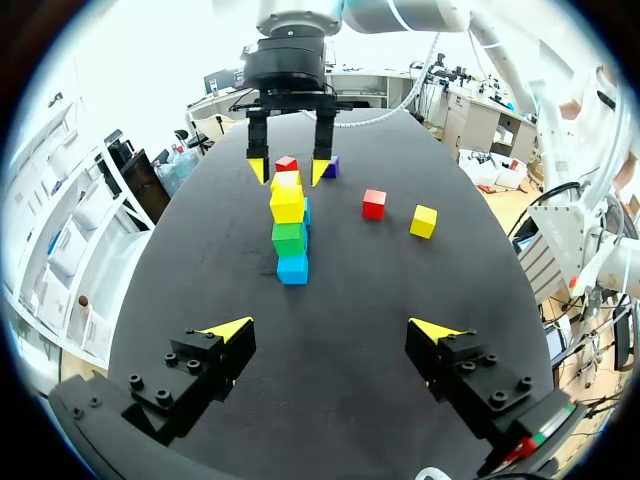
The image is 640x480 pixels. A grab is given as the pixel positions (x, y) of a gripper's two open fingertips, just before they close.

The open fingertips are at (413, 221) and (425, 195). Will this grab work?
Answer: No

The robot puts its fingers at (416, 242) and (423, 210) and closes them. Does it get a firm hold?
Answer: Yes

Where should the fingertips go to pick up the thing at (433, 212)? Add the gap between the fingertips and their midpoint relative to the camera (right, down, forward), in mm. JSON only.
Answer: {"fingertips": [[405, 220], [438, 231]], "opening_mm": 52, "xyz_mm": [133, -27, 285]}

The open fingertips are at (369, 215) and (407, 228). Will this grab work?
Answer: No

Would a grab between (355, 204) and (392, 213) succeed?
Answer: Yes

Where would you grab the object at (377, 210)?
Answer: [[357, 205], [389, 211]]

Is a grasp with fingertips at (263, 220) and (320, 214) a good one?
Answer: Yes

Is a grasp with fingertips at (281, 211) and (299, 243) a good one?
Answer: No

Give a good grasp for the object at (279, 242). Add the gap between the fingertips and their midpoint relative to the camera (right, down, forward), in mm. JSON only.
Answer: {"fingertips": [[267, 221], [315, 215]], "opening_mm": 57, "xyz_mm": [-44, -29, 236]}

